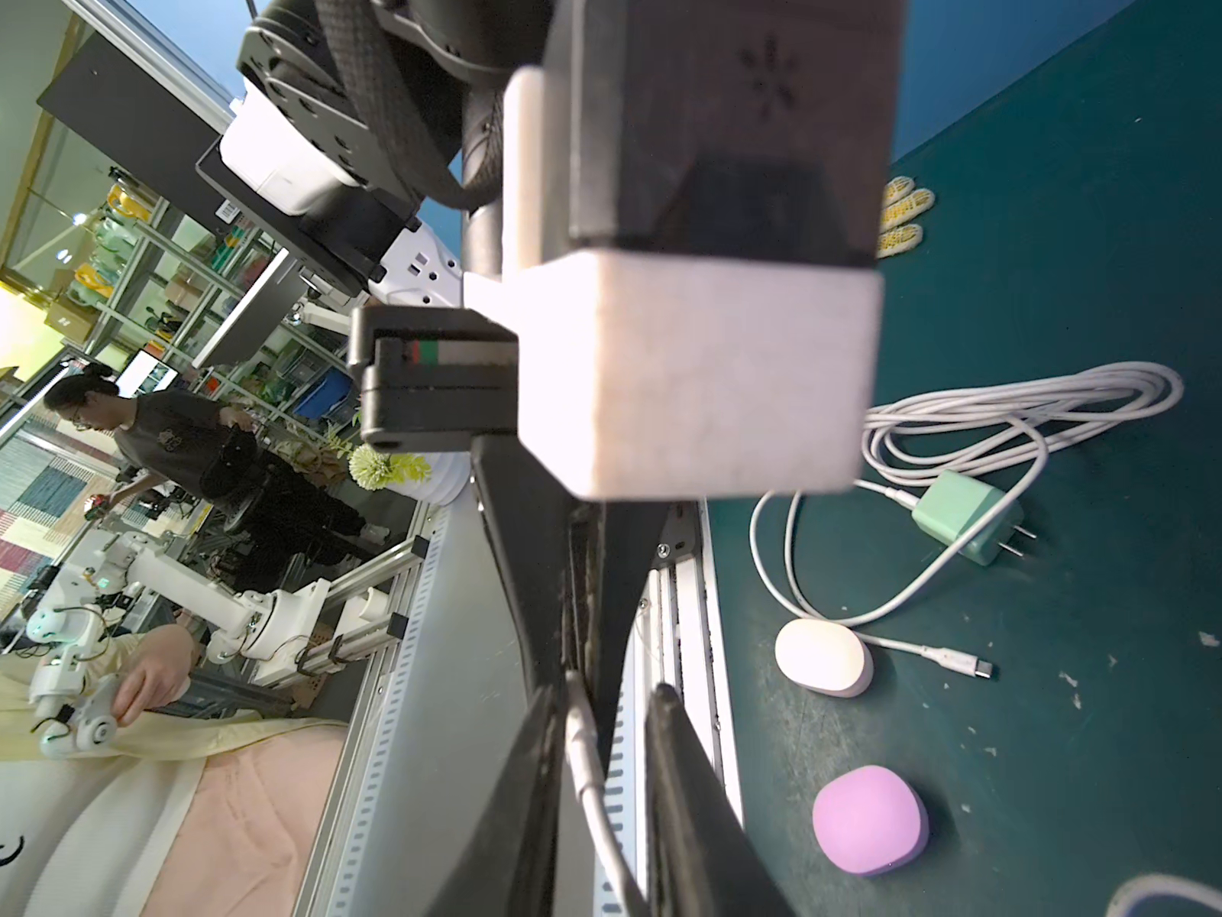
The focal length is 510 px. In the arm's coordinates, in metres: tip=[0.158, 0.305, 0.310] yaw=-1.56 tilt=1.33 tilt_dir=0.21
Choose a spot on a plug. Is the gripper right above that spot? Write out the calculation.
Plug: pixel (961, 498)
Spot straight below the gripper: (981, 902)
Error right in the image ≈ 0.081 m, after correcting for the viewing angle (in raw pixels, the point is left of the landing spot)
Error up in the image ≈ 0.180 m
Image right, in the arm's axes = (cos(yaw), sin(yaw)) = (cos(-1.56), sin(-1.56)) = (0.011, -1.000)
Image up, in the arm's axes = (-sin(yaw), cos(yaw)) = (1.000, 0.011)
Move = error right · image right + error up · image up = 0.081 · (0.011, -1.000) + 0.180 · (1.000, 0.011) = (0.181, -0.079) m
Goal = tip + move = (0.158, 0.305) + (0.181, -0.079) = (0.339, 0.226) m
Distance to move = √(0.181² + (-0.079)²) = 0.197 m
Lined up (within 0.02 m)? 0.197 ≥ 0.02, so no
